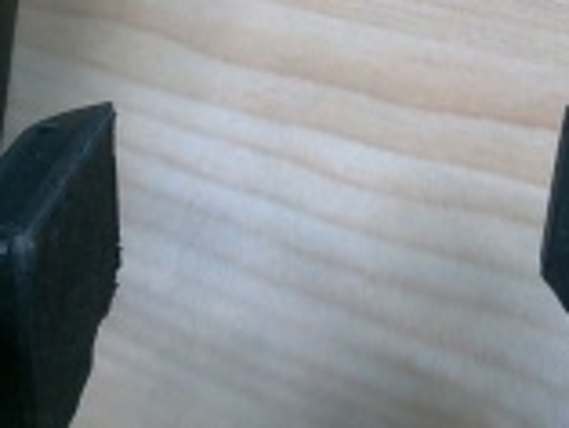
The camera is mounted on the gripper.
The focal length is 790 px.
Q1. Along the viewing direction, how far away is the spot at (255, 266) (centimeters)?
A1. The spot at (255, 266) sits about 14cm away.

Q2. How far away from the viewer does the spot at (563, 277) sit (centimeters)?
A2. Looks like 10cm.

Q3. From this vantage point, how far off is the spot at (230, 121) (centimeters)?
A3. About 16cm.

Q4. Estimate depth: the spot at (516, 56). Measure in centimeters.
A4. The depth is 16cm.

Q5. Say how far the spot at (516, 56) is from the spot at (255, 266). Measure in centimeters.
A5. Straight line: 7cm.

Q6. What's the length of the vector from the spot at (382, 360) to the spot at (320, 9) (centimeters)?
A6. It comes to 8cm.

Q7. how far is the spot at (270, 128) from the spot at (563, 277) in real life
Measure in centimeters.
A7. I get 7cm.

